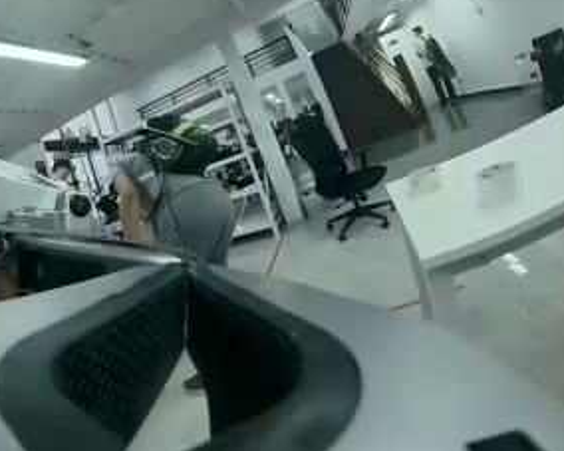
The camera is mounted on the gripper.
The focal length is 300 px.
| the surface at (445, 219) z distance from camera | 0.611 m. |
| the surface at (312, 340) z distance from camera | 0.103 m. |
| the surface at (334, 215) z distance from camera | 3.025 m. |
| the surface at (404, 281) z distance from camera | 1.706 m. |
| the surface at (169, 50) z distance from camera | 2.785 m. |
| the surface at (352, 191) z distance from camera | 2.339 m. |
